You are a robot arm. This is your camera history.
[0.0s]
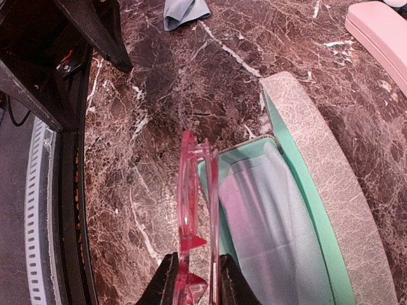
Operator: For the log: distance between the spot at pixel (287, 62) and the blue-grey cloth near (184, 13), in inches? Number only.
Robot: 6.9
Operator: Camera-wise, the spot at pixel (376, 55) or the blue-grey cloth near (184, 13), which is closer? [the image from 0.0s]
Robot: spot at pixel (376, 55)
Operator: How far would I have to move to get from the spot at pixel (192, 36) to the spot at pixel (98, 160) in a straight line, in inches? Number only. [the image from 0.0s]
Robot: 7.5
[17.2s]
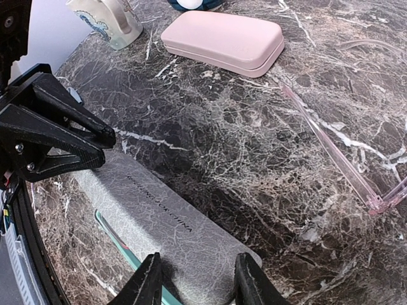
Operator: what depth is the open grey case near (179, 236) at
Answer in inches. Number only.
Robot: 4.2
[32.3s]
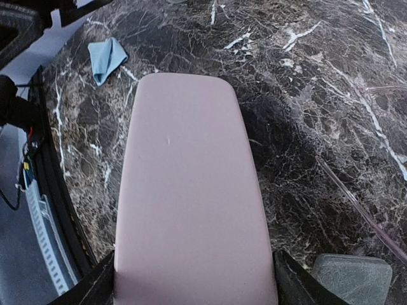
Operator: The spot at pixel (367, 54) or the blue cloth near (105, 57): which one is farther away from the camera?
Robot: blue cloth near (105, 57)
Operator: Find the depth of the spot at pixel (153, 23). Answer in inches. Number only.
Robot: 12.4
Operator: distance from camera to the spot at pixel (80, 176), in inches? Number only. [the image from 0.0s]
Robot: 8.7
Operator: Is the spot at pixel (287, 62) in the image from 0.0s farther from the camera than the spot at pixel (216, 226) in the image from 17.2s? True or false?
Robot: true
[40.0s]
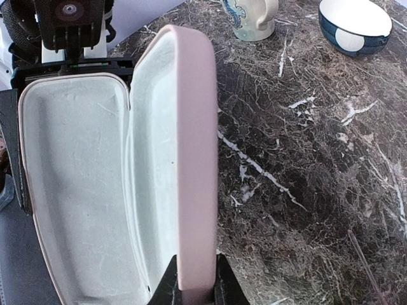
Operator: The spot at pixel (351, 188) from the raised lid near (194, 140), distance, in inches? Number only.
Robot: 8.7
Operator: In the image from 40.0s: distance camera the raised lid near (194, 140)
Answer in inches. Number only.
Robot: 2.4
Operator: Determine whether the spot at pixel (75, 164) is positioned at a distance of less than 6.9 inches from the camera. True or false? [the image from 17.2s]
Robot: true
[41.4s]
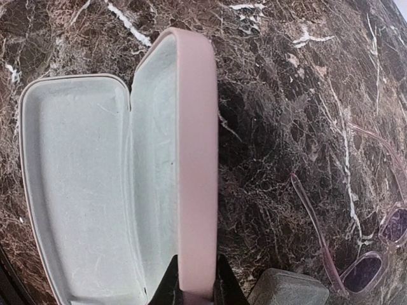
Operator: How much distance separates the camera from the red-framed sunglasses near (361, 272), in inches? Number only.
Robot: 7.4
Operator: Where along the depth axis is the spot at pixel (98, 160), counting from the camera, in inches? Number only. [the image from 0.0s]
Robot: 8.7
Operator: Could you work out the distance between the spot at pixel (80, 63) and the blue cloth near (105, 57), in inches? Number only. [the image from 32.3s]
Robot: 3.8
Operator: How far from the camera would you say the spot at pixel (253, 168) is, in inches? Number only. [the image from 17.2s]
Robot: 7.1
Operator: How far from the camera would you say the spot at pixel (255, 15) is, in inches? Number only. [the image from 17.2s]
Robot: 10.4
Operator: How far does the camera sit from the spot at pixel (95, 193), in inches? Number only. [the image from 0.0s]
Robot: 8.1
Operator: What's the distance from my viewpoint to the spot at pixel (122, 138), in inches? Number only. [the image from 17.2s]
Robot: 10.3
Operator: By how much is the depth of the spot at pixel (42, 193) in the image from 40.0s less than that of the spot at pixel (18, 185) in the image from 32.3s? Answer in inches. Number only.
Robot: 9.6
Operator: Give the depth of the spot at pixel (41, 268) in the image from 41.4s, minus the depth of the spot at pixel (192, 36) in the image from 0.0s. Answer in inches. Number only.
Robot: -4.5
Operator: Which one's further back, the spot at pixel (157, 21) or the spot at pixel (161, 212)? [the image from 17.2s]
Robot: spot at pixel (157, 21)
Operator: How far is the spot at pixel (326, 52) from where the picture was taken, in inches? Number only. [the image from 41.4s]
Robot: 7.5
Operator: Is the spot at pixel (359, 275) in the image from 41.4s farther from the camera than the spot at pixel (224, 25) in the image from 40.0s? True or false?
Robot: false
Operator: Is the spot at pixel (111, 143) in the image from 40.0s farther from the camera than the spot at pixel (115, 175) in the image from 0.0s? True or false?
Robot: false
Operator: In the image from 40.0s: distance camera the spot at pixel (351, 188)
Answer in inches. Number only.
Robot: 7.8
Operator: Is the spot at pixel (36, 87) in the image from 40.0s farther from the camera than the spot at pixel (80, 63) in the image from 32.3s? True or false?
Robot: false
